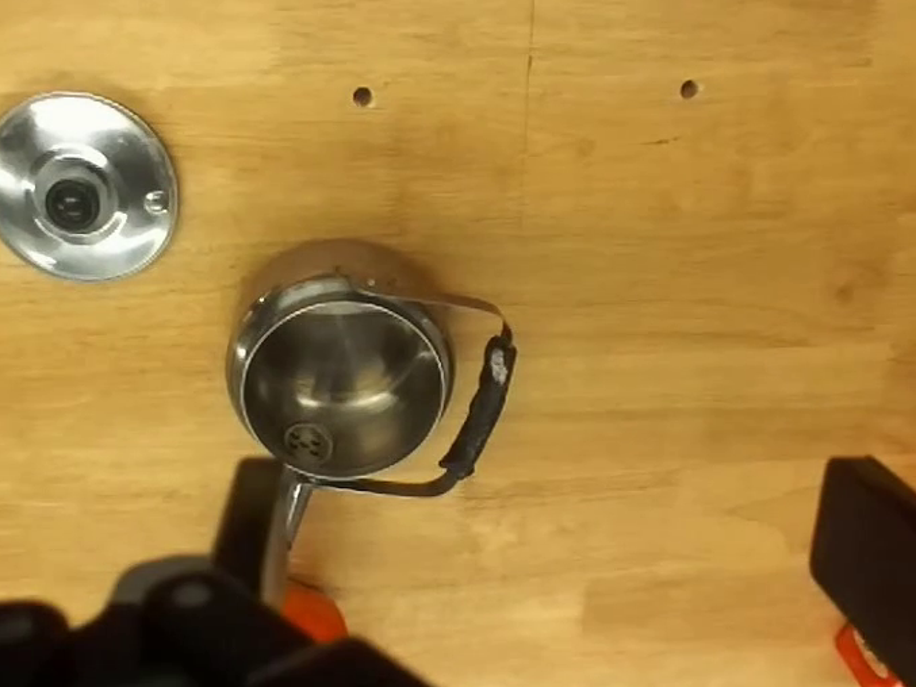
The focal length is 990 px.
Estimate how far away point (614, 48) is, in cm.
47.3
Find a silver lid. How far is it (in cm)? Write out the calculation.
Location: (80, 187)
Edge pixels: (78, 93), (78, 279)
Size in pixels = 279 - 93 = 186 px
True size ≈ 9.1 cm
Depth = focal length * true size / size in pixels = 990 * 9.1 / 186 = 48.4 cm
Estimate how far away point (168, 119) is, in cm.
47.7
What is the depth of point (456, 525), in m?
0.604
